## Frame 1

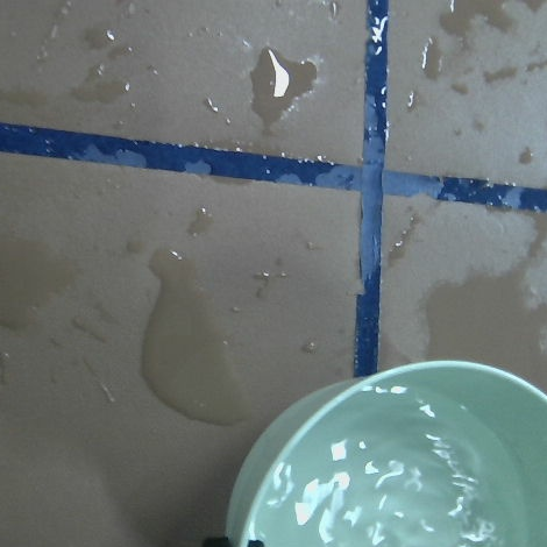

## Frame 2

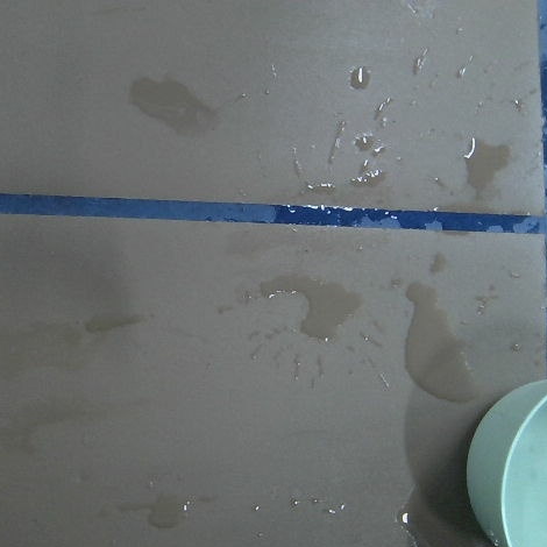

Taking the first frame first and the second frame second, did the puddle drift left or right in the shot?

right

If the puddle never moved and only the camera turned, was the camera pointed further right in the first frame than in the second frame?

yes

